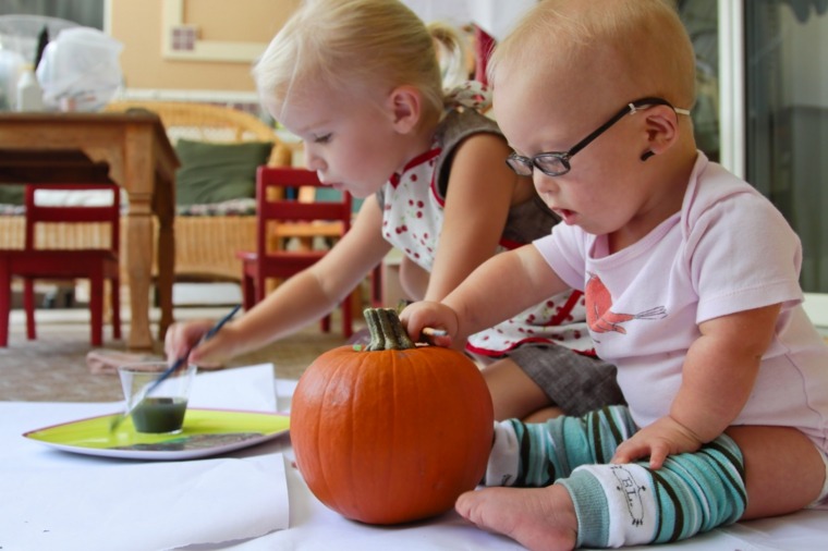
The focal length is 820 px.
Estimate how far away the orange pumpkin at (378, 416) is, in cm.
64.8
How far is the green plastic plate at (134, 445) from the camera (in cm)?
95.9
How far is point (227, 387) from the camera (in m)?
1.362
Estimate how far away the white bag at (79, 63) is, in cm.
251.4
